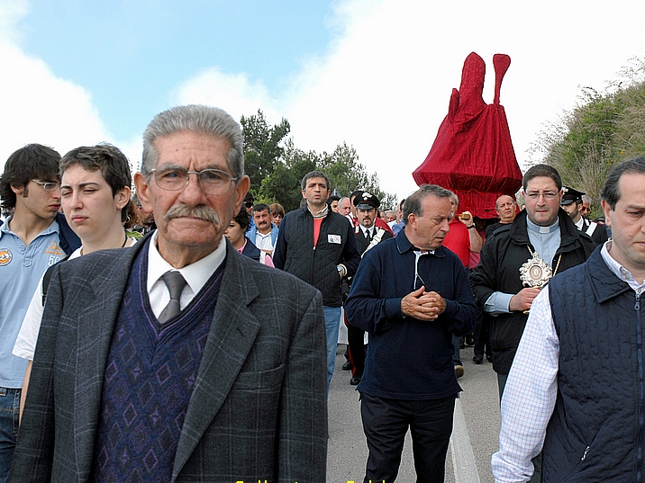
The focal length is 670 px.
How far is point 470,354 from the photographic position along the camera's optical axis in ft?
34.1

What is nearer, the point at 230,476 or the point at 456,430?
the point at 230,476

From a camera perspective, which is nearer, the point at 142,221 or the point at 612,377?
the point at 612,377

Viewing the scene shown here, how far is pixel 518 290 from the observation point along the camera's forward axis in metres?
4.31

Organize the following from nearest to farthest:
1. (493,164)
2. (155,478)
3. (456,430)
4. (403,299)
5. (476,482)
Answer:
(155,478), (403,299), (476,482), (456,430), (493,164)

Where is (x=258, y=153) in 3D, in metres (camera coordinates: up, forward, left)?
(8.50, 64.23, 6.19)

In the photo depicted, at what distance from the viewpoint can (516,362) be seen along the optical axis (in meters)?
2.71

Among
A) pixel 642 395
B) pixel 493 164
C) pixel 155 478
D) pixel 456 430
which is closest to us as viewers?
pixel 155 478

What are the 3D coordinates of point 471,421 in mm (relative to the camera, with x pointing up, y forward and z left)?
(-1774, 6572, -1470)

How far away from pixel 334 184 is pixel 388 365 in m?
55.4

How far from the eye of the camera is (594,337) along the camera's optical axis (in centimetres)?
250

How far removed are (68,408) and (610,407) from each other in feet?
6.09

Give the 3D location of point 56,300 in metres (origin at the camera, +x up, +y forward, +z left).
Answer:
(-0.18, 2.10, 0.83)

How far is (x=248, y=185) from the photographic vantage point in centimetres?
227

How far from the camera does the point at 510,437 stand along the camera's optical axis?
104 inches

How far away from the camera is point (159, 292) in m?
2.08

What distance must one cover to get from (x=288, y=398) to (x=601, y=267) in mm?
1404

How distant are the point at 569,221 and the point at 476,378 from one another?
457 centimetres

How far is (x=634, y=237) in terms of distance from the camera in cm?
259

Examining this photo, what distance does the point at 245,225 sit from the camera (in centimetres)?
616

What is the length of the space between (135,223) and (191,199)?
1.96 metres

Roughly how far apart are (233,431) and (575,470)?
1.36m
